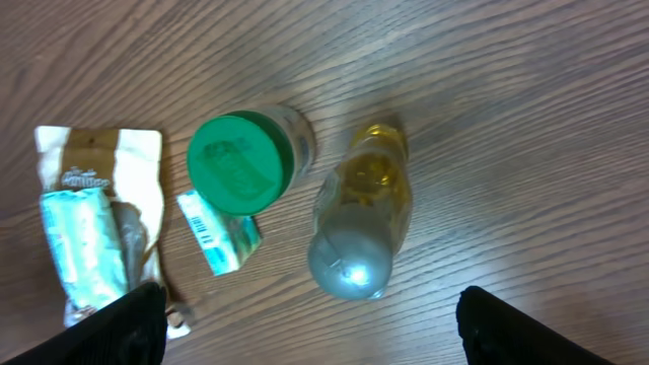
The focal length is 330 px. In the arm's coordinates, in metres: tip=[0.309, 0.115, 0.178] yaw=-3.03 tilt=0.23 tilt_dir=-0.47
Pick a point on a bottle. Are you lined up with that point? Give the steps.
Bottle: pixel (363, 201)
Spot straight below the gripper: (333, 261)
Offset right in the picture ≈ 0.008 m
Offset up in the picture ≈ 0.015 m
Picture right, in the arm's axes = (cos(yaw), sin(yaw)) = (cos(-3.03), sin(-3.03)) = (-0.994, -0.111)
Picture up, in the arm's axes = (-sin(yaw), cos(yaw)) = (0.111, -0.994)
Move = offset right × picture right + offset up × picture up = 0.008 × (-0.994, -0.111) + 0.015 × (0.111, -0.994) = (-0.006, -0.016) m
New position = tip + move = (0.309, 0.115) + (-0.006, -0.016) = (0.303, 0.099) m
Distance to move = √((-0.006)² + (-0.016)²) = 0.017 m
Lined up (within 0.02 m)? 0.017 < 0.02, so yes
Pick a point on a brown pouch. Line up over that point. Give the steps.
Brown pouch: pixel (106, 158)
Spot straight below the gripper: (333, 261)
Offset right in the picture ≈ -0.237 m
Offset up in the picture ≈ -0.009 m, after correcting for the viewing angle (in raw pixels, the point is above the landing spot)
Picture right, in the arm's axes = (cos(yaw), sin(yaw)) = (cos(-3.03), sin(-3.03)) = (-0.994, -0.111)
Picture up, in the arm's axes = (-sin(yaw), cos(yaw)) = (0.111, -0.994)
Move = offset right × picture right + offset up × picture up = -0.237 × (-0.994, -0.111) + (-0.009) × (0.111, -0.994) = (0.235, 0.035) m
New position = tip + move = (0.309, 0.115) + (0.235, 0.035) = (0.544, 0.150) m
Distance to move = √(0.235² + 0.035²) = 0.238 m
Lined up to begin with (within 0.02 m)? 0.238 ≥ 0.02, so no
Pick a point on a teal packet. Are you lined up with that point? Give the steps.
Teal packet: pixel (226, 233)
Spot straight below the gripper: (333, 261)
Offset right in the picture ≈ -0.108 m
Offset up in the picture ≈ -0.059 m, after correcting for the viewing angle (in raw pixels, the point is above the landing spot)
Picture right, in the arm's axes = (cos(yaw), sin(yaw)) = (cos(-3.03), sin(-3.03)) = (-0.994, -0.111)
Picture up, in the arm's axes = (-sin(yaw), cos(yaw)) = (0.111, -0.994)
Move = offset right × picture right + offset up × picture up = -0.108 × (-0.994, -0.111) + (-0.059) × (0.111, -0.994) = (0.101, 0.071) m
New position = tip + move = (0.309, 0.115) + (0.101, 0.071) = (0.410, 0.186) m
Distance to move = √(0.101² + 0.071²) = 0.123 m
Lined up (within 0.02 m)? 0.123 ≥ 0.02, so no
